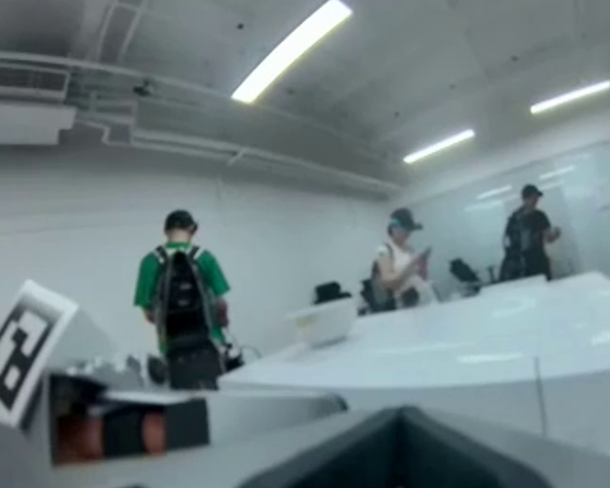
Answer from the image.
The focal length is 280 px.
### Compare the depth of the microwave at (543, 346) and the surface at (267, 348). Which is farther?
the surface at (267, 348)

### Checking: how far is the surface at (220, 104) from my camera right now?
3.41 metres

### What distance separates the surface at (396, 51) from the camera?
3.18 metres

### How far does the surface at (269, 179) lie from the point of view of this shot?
4.21 metres

